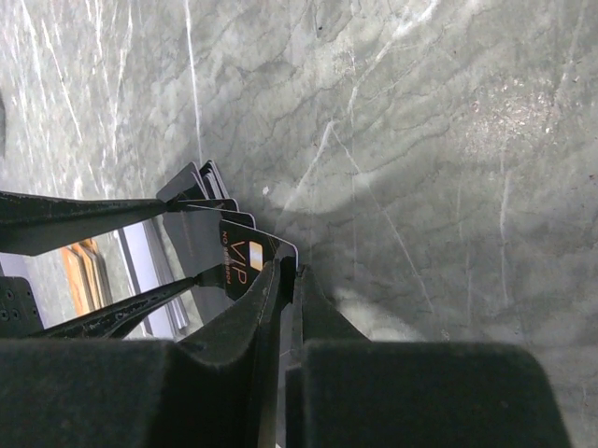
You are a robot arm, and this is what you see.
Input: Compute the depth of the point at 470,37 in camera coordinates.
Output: 9.6 centimeters
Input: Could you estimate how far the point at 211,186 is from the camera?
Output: 18.9 centimeters
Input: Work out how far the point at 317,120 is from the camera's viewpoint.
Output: 13.8 centimeters
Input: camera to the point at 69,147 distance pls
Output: 35.0 centimeters
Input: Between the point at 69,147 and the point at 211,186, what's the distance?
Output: 23.0 centimeters
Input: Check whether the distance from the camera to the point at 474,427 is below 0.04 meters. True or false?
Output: True
